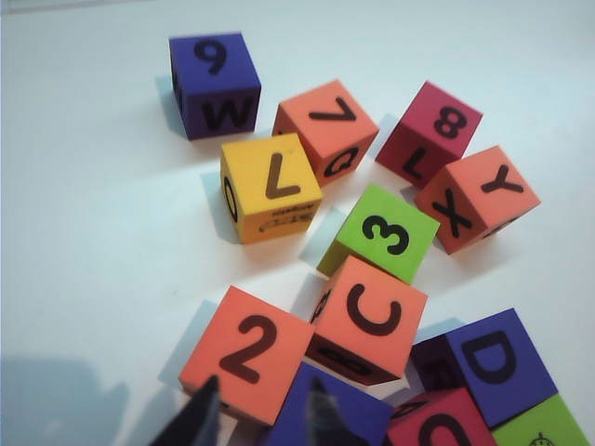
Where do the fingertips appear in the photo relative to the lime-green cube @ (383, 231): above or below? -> below
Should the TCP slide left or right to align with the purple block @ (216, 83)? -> left
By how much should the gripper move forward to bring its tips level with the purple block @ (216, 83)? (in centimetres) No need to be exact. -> 22
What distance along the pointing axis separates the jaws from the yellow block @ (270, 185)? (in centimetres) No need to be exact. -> 17
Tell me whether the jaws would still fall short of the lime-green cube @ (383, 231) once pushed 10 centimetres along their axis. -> yes
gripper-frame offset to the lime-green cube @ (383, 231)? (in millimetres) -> 55 right, then 47 down, then 155 forward
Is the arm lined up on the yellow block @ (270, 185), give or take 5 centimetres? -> yes
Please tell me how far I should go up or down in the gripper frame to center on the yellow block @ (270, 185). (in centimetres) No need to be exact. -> 2 down
